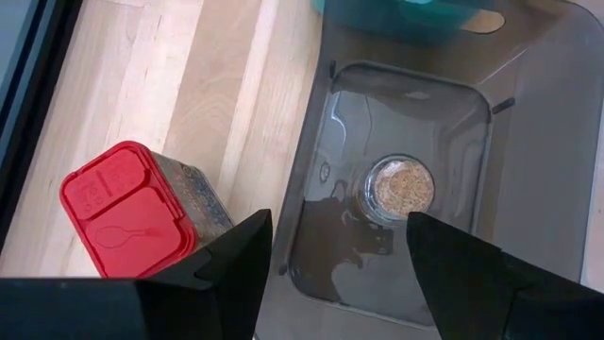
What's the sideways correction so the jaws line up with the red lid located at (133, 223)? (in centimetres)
left 9.0 centimetres
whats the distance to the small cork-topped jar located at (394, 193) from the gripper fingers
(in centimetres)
6.1 centimetres
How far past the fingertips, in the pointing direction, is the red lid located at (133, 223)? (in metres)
0.029 metres
